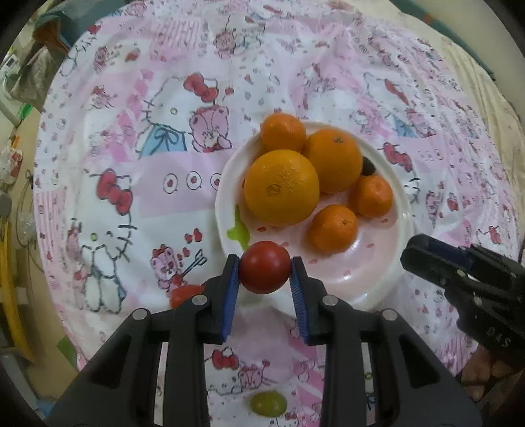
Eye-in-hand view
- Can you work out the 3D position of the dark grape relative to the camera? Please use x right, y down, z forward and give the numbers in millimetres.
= (110, -46, 188)
